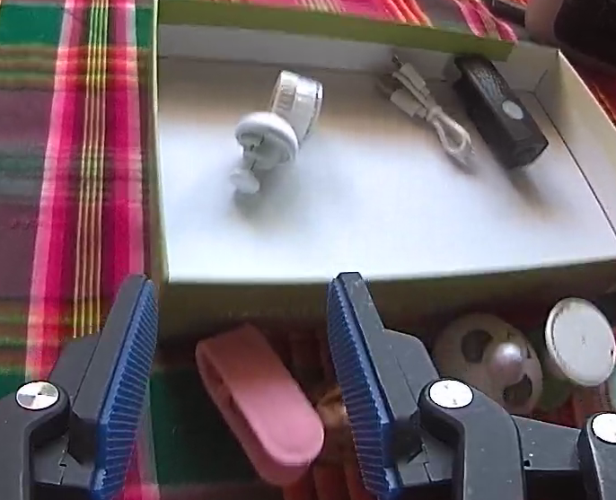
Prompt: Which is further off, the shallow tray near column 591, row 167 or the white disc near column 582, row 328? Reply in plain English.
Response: The farther one is the shallow tray.

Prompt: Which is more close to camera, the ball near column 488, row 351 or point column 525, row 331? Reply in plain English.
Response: The ball near column 488, row 351 is closest.

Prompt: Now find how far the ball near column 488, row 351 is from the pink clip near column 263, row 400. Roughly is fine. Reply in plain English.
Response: Straight line: 8 cm.

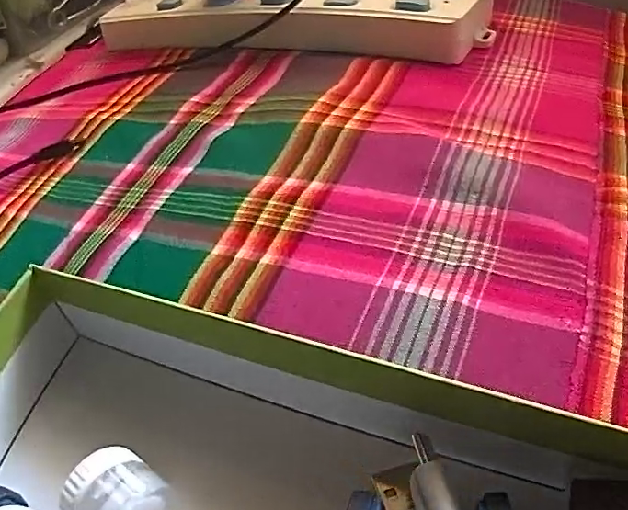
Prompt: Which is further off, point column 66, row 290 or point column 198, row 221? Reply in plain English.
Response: The farther one is point column 198, row 221.

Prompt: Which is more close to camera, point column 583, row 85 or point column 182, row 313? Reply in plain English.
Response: Point column 182, row 313 is closest.

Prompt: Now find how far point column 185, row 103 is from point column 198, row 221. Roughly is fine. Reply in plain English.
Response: Straight line: 10 cm.

